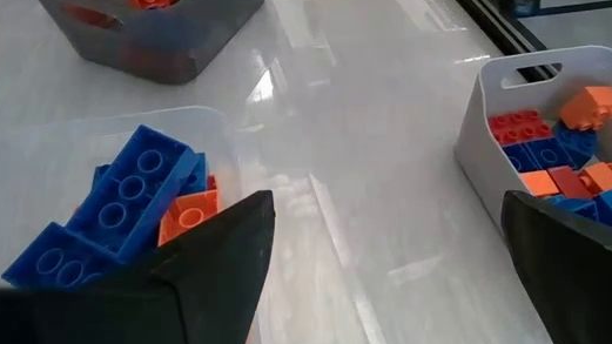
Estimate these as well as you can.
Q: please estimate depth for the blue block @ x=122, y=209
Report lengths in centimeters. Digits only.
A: 19.3
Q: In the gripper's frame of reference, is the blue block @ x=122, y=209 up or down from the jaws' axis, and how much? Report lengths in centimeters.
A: down 4.2
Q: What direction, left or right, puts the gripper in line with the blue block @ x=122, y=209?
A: left
